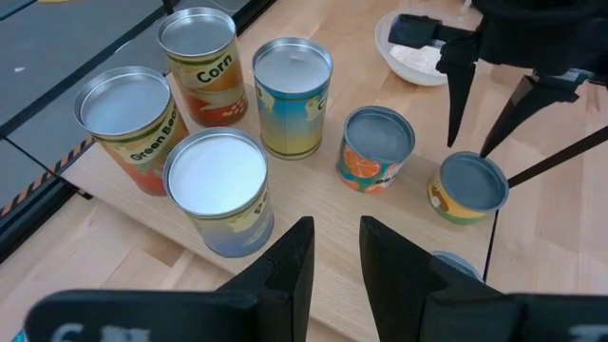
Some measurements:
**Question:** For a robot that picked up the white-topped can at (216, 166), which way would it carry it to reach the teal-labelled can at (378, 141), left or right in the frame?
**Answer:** Right.

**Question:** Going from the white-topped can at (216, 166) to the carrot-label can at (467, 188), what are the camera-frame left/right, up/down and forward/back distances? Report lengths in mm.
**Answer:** Right 214 mm, down 19 mm and forward 84 mm.

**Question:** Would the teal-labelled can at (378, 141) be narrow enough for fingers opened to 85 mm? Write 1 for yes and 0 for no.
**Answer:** 1

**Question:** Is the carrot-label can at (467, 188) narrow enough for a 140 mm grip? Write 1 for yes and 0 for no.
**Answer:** 1

